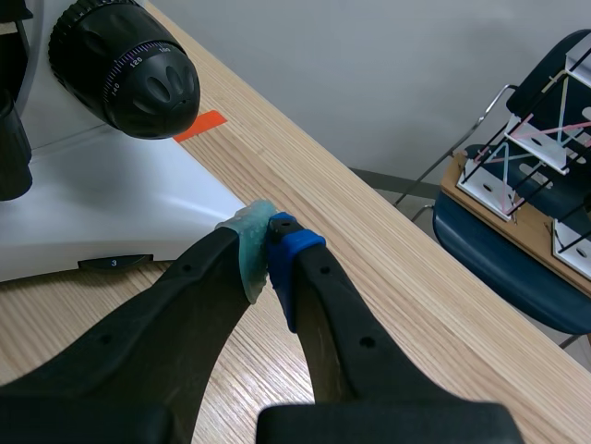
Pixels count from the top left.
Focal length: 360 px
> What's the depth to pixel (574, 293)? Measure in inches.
It's about 34.6 in away.
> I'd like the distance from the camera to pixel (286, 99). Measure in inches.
Somewhere near 44.2 in.
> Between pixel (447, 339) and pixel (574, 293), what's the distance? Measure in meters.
Around 0.800 m, point to point.
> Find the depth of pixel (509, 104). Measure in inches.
39.3 in.
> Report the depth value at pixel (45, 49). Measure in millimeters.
I'd estimate 163 mm.
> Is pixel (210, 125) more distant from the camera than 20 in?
nope
